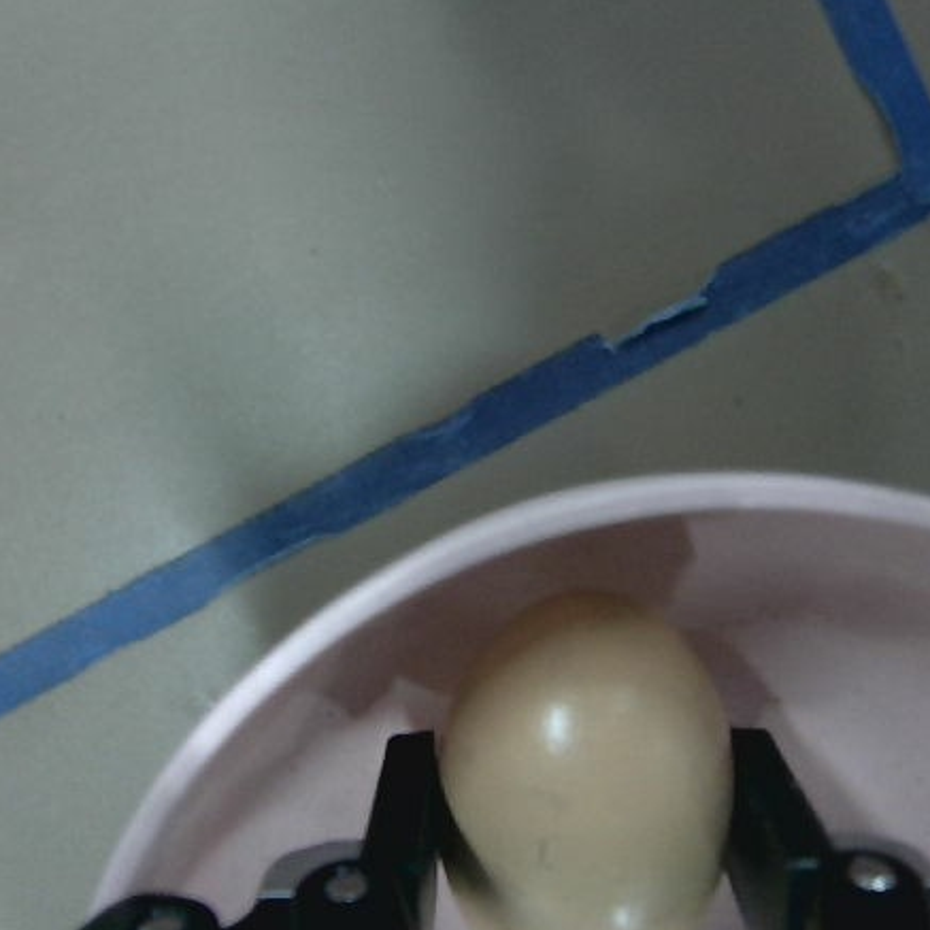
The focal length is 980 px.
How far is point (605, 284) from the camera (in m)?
0.164
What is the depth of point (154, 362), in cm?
16.5
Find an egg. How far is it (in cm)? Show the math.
Position in the image: (586, 739)
Edges: (441, 769), (731, 769)
Apparent size = 731 - 441 = 290 px
True size ≈ 4.0 cm
Distance = focal length × true size / apparent size = 980 × 4.0 / 290 = 13.5 cm
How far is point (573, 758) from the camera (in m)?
0.130
